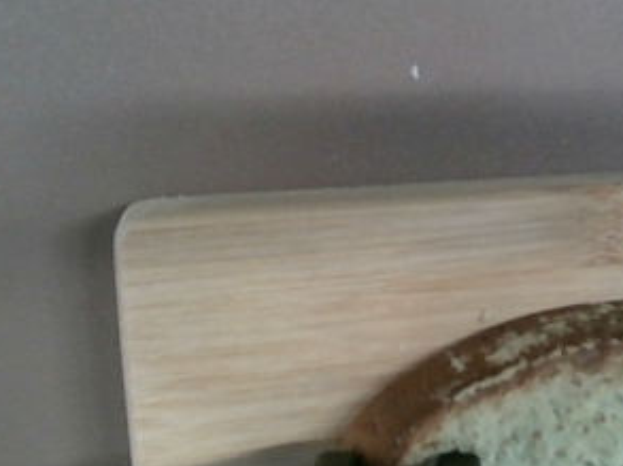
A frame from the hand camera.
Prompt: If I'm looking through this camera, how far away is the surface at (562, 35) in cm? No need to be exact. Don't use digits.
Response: seventeen centimetres

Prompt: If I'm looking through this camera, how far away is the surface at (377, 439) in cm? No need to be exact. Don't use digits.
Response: sixteen centimetres

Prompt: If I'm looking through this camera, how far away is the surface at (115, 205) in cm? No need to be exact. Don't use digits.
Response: seventeen centimetres

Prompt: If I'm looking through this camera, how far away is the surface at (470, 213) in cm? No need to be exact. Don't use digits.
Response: sixteen centimetres

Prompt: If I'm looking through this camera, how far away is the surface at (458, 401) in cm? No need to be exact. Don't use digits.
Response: fifteen centimetres

